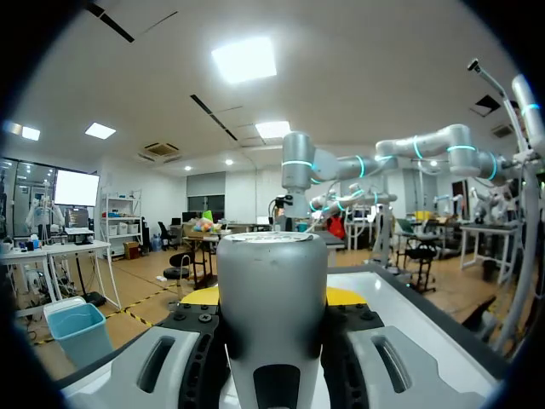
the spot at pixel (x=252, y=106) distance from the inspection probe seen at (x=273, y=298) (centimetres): 281.0
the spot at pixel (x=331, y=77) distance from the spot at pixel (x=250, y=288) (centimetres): 242.6
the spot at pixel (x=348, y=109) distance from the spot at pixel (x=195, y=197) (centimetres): 490.4
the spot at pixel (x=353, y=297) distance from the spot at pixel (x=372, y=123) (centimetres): 354.0
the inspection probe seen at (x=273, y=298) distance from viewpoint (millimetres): 64
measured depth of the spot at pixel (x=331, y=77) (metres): 1.696
